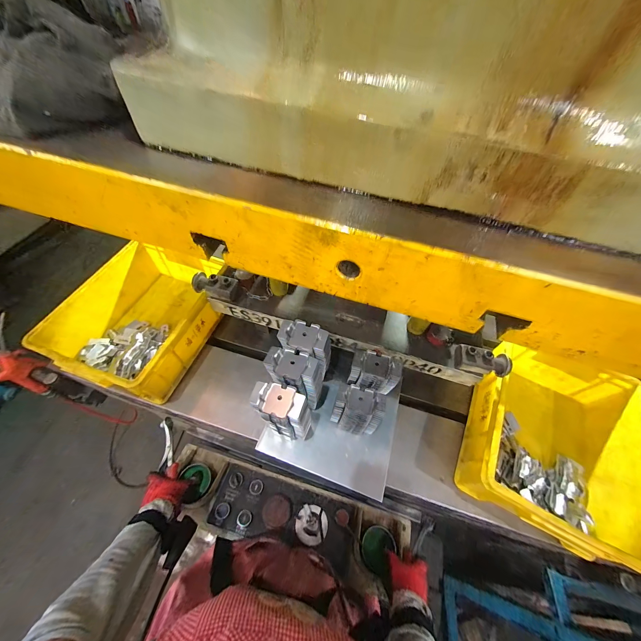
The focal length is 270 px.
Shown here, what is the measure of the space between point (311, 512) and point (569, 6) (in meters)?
0.76

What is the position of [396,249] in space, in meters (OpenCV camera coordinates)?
(0.063, -0.059, 0.223)

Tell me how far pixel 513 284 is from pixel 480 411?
46.8 centimetres

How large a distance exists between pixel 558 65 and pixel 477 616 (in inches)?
62.41

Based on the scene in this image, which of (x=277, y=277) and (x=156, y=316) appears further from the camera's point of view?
(x=156, y=316)

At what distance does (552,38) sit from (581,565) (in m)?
0.85

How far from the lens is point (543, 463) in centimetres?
56.8

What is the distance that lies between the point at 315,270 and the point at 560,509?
62.1cm

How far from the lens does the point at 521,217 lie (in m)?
0.23

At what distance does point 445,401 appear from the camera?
0.64 m

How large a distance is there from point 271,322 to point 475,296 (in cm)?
43.2

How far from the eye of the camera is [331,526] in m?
0.59

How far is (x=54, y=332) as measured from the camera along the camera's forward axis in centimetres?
56.0

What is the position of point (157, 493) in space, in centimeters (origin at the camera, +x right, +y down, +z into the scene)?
(-31.2, 33.1, 51.9)

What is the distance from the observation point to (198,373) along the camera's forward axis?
63.8 cm

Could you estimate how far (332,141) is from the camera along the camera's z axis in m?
0.22

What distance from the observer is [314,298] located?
1.997 feet

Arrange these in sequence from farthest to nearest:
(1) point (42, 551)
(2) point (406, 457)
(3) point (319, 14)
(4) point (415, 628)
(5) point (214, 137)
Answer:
(1) point (42, 551) → (2) point (406, 457) → (4) point (415, 628) → (5) point (214, 137) → (3) point (319, 14)

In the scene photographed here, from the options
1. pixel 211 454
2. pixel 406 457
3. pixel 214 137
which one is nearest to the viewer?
pixel 214 137

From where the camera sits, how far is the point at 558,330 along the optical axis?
0.793ft

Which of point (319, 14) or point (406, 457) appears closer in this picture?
point (319, 14)

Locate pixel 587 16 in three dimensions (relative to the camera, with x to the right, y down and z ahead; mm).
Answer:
(150, -171, 152)

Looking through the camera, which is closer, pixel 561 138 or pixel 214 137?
pixel 561 138
